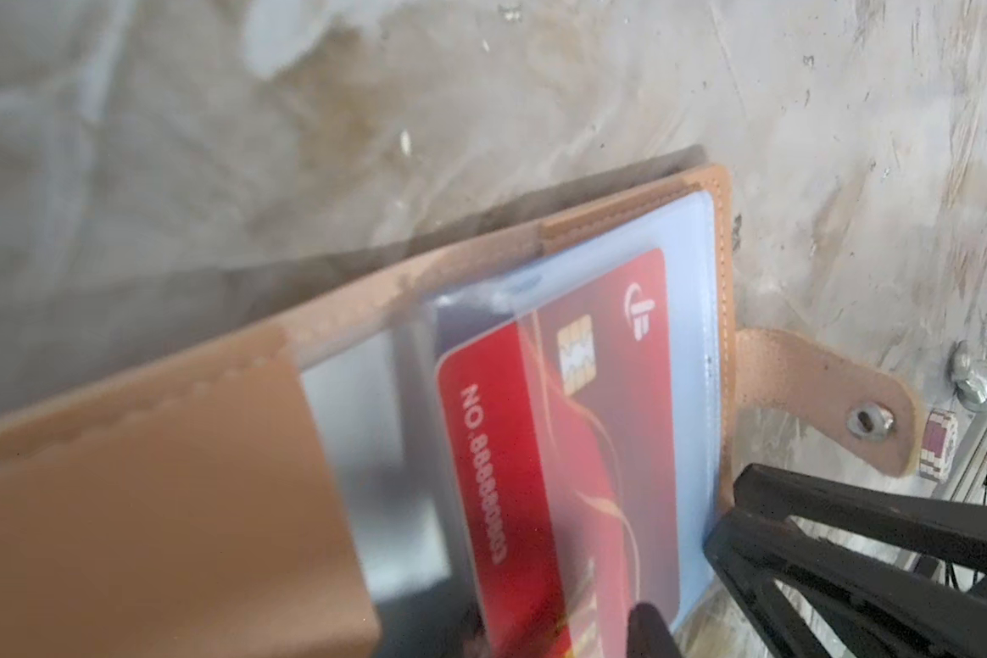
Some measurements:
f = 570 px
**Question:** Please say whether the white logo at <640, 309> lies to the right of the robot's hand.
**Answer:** yep

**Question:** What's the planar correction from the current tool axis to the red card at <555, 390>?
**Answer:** left: 0.1cm / up: 3.8cm

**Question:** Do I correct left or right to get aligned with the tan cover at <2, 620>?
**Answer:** left

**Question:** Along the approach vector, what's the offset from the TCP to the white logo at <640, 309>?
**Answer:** 2.9cm

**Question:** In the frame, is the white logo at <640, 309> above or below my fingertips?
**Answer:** above

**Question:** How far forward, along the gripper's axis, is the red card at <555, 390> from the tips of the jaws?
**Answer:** 1.2cm

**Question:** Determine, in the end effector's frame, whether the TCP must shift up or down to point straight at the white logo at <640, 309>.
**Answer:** up

